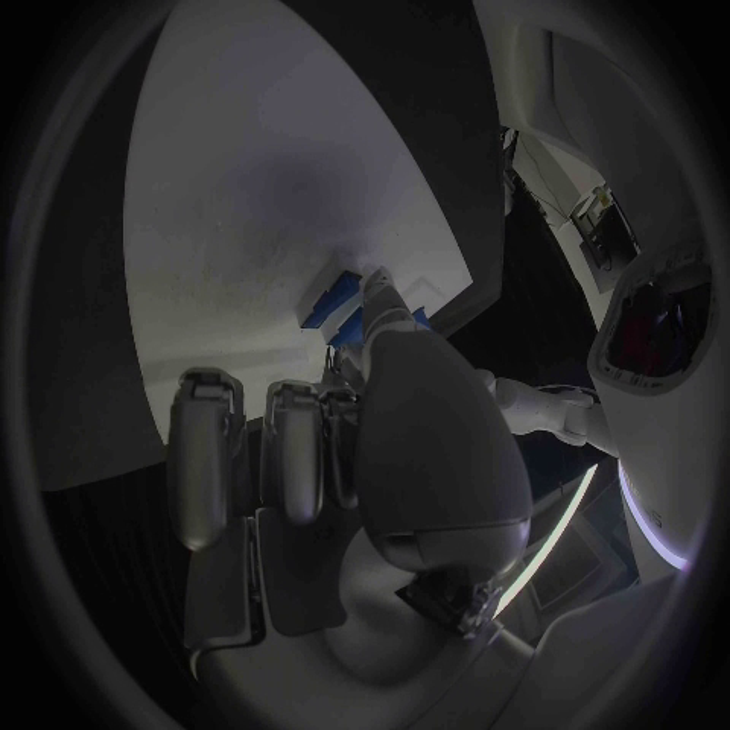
Question: what depth is point 520,189 at
a. 1930 millimeters
b. 434 millimeters
c. 915 millimeters
Answer: c

Question: what depth is point 213,230 at
a. 68 millimeters
b. 48 millimeters
Answer: a

Question: what depth is point 250,180 at
a. 42 millimeters
b. 61 millimeters
Answer: b

Question: what depth is point 507,362 at
a. 2174 millimeters
b. 9524 millimeters
c. 1039 millimeters
d. 4550 millimeters
Answer: c

Question: what depth is point 193,353 at
a. 65 millimeters
b. 120 millimeters
Answer: b

Question: what depth is point 519,239 at
a. 519 millimeters
b. 966 millimeters
c. 279 millimeters
Answer: b

Question: Distance between point 519,239 and point 201,358 please
a. 644 millimeters
b. 2396 millimeters
c. 1546 millimeters
d. 998 millimeters
Answer: c

